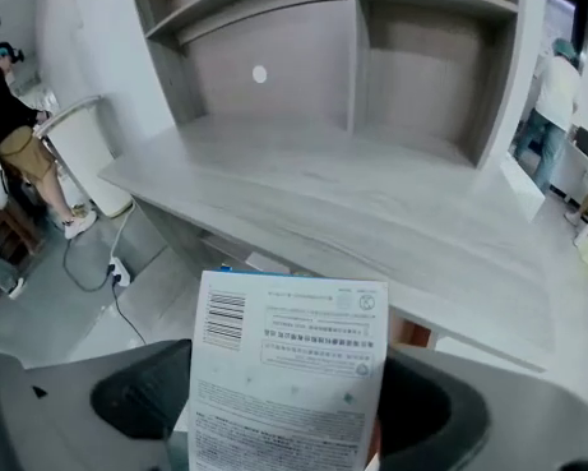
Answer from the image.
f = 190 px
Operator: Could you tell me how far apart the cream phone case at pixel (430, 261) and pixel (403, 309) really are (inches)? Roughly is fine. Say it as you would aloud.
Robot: Cream phone case not found.
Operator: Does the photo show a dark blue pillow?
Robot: No.
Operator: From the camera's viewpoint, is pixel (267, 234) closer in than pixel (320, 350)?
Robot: No.
